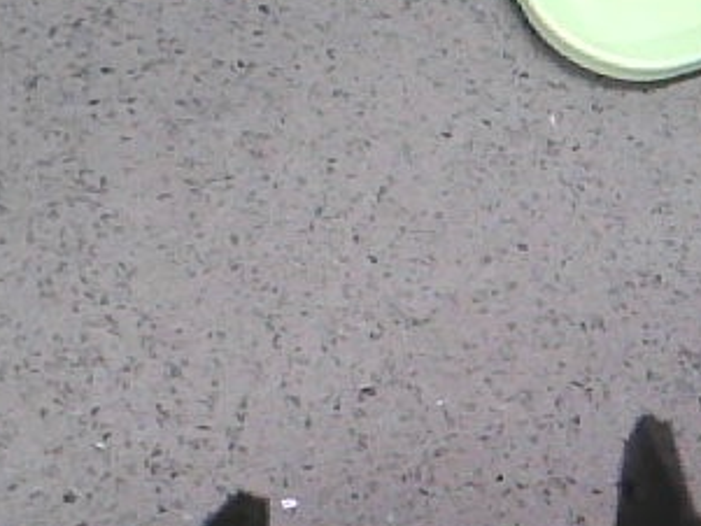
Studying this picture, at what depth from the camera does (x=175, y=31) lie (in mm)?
330

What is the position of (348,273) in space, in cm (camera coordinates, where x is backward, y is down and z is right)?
(-29.8, 0.3, -0.1)

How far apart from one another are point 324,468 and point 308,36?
12.9cm

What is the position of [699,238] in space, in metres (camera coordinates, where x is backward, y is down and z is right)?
(-0.314, -0.007, 0.098)

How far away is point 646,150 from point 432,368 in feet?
0.317

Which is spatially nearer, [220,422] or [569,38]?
[220,422]

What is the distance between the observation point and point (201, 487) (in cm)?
26.7

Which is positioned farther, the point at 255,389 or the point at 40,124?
the point at 40,124

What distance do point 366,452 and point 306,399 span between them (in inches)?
0.79

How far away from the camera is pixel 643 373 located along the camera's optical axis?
0.291 m

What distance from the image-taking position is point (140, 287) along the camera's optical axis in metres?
0.291

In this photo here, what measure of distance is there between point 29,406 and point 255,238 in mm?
69

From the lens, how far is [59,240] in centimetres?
29.5

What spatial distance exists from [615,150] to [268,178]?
10.0 centimetres

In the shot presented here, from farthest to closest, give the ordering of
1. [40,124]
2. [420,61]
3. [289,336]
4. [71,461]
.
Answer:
[420,61] > [40,124] > [289,336] > [71,461]

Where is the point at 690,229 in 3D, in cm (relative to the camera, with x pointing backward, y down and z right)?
(-31.5, -1.0, 9.6)

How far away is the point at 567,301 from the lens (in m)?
0.300

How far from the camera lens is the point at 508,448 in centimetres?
27.8

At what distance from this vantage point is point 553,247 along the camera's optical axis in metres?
0.307

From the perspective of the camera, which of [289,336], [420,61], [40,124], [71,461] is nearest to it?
[71,461]

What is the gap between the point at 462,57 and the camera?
0.336 metres
